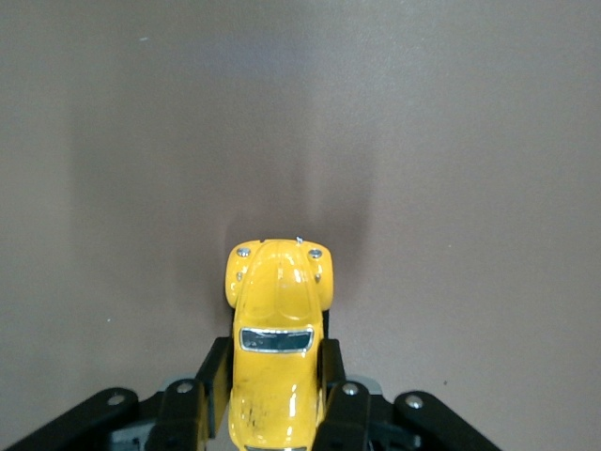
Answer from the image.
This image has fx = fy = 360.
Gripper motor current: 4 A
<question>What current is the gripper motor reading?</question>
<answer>The gripper motor current reads 4 A.</answer>
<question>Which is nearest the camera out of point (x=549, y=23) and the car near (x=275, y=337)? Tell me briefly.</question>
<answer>I'd say the car near (x=275, y=337).</answer>
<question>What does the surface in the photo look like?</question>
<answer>It is a plain, smooth grey surface with a few tiny specks.</answer>
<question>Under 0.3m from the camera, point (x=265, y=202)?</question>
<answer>yes</answer>
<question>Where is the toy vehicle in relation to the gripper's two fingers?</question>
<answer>The toy vehicle is between the gripper's two fingers.</answer>
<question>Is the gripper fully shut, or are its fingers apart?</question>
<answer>Partly open, fingers apart</answer>
